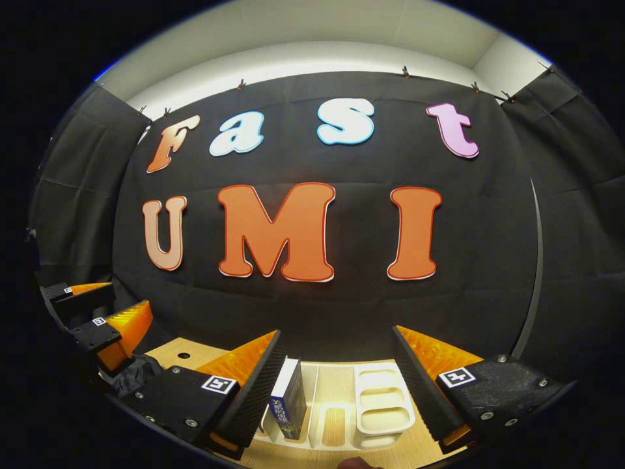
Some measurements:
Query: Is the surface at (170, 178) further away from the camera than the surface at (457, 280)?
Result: Yes
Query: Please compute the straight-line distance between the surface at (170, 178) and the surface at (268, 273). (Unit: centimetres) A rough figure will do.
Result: 59
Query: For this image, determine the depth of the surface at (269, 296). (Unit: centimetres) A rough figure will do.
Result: 60
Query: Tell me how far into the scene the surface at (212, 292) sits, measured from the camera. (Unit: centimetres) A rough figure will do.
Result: 63
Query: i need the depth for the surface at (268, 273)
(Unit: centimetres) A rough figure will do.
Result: 59
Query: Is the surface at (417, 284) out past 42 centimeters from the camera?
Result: Yes
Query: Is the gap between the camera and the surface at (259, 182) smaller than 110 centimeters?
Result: Yes
